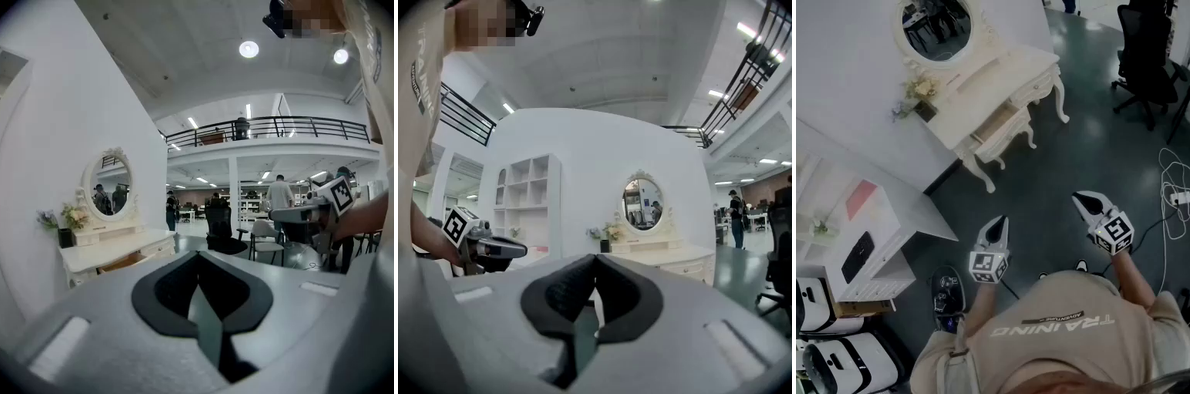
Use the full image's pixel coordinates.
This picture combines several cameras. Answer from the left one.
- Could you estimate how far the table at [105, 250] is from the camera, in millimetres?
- 644 millimetres
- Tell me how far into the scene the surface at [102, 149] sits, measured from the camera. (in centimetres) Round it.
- 86 centimetres
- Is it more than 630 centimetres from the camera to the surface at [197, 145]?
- no
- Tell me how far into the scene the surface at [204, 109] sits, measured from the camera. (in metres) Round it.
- 4.55 metres
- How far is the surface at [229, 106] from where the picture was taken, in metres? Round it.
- 4.32 metres
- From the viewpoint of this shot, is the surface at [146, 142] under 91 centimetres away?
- no
